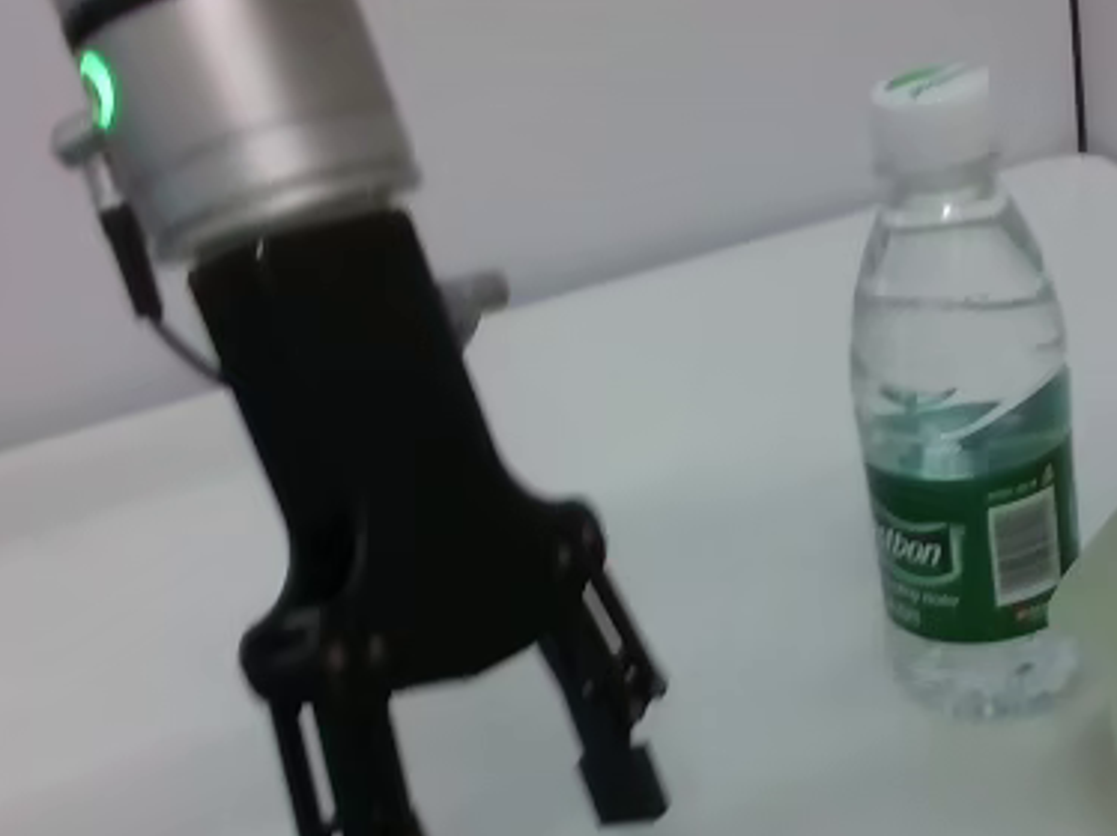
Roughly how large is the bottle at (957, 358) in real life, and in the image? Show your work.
Real size ≈ 18.2 cm
Edges: (937, 67), (984, 719)
Apparent size = √((984 − 937)² + (719 − 67)²) = 654 px
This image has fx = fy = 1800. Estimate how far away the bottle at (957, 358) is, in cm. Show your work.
Depth = focal length × real size / apparent size = 1800 × 18.2 / 654 = 50.1 cm
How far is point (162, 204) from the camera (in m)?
0.361
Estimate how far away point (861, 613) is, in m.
0.598
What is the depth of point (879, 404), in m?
0.491
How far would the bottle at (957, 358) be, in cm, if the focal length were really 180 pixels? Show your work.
Depth = focal length × real size / apparent size = 180 × 18.2 / 654 = 5.0 cm
